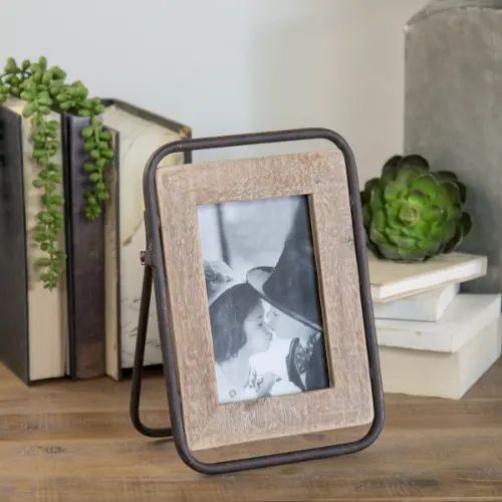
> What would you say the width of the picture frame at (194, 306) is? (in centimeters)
16.4cm
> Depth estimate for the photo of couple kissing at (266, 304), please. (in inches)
50.8in
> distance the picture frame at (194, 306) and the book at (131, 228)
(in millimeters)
215mm
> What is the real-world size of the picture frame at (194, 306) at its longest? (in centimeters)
23.8cm
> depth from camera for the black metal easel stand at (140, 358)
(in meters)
1.324m
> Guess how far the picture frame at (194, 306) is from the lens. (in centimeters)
126.1cm
